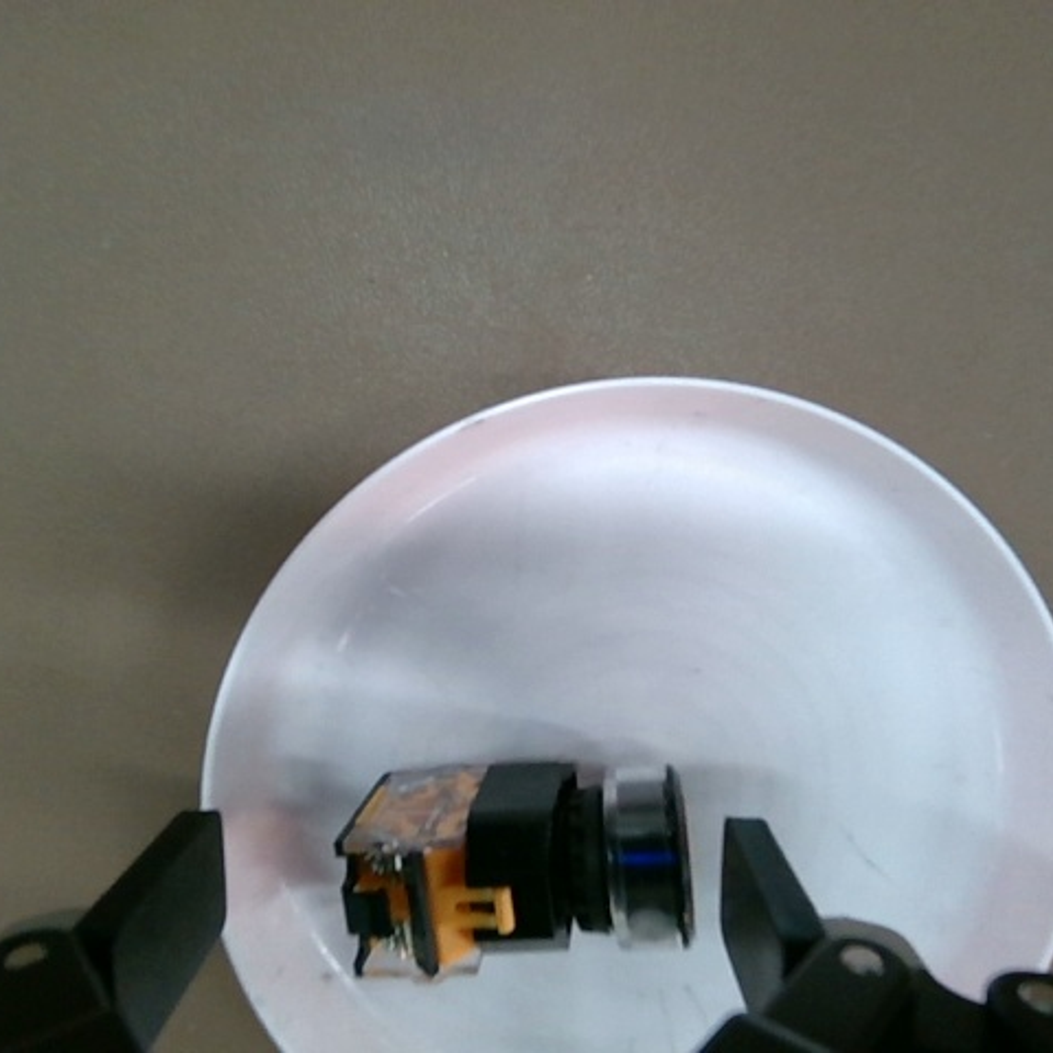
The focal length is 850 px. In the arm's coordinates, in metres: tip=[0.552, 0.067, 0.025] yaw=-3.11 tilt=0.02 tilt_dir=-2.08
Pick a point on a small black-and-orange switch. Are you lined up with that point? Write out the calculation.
Small black-and-orange switch: at (510, 863)
Spot straight below the gripper: (480, 838)
Gap right in the picture ≈ 0.006 m
Gap up in the picture ≈ -0.003 m
Picture right, in the arm's axes = (cos(yaw), sin(yaw)) = (cos(-3.11), sin(-3.11)) = (-1.000, -0.032)
Picture up, in the arm's axes = (-sin(yaw), cos(yaw)) = (0.032, -1.000)
Move = gap right × picture right + gap up × picture up = 0.006 × (-1.000, -0.032) + (-0.003) × (0.032, -1.000) = (-0.006, 0.003) m
Goal = tip + move = (0.552, 0.067) + (-0.006, 0.003) = (0.546, 0.070) m
Distance to move = √((-0.006)² + 0.003²) = 0.007 m
Lined up (within 0.02 m)? 0.007 < 0.02, so yes
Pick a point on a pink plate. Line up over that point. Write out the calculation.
Pink plate: at (753, 569)
Spot straight below the gripper: (480, 838)
Gap right in the picture ≈ 0.060 m
Gap up in the picture ≈ 0.048 m
Picture right, in the arm's axes = (cos(yaw), sin(yaw)) = (cos(-3.11), sin(-3.11)) = (-1.000, -0.032)
Picture up, in the arm's axes = (-sin(yaw), cos(yaw)) = (0.032, -1.000)
Move = gap right × picture right + gap up × picture up = 0.060 × (-1.000, -0.032) + 0.048 × (0.032, -1.000) = (-0.058, -0.050) m
Goal = tip + move = (0.552, 0.067) + (-0.058, -0.050) = (0.494, 0.017) m
Distance to move = √((-0.058)² + (-0.050)²) = 0.077 m
Lined up before the move (within 0.02 m)? 0.077 ≥ 0.02, so no
